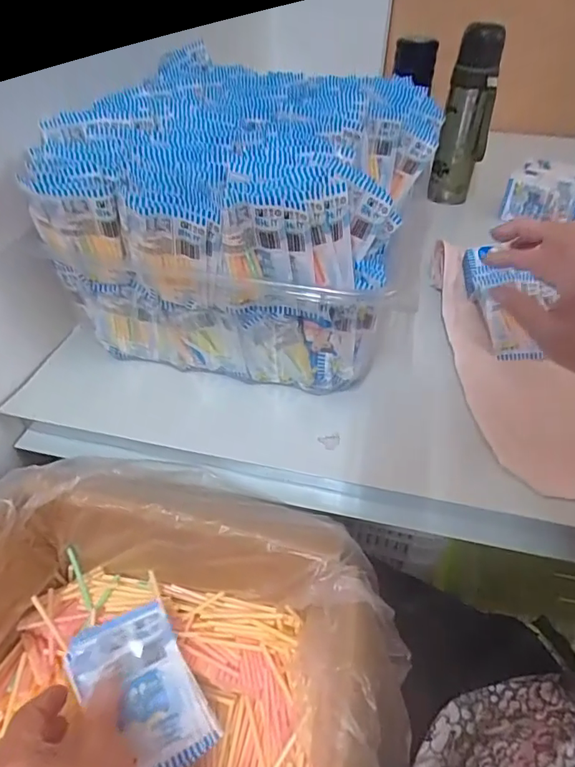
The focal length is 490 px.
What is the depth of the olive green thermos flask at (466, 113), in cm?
75.8
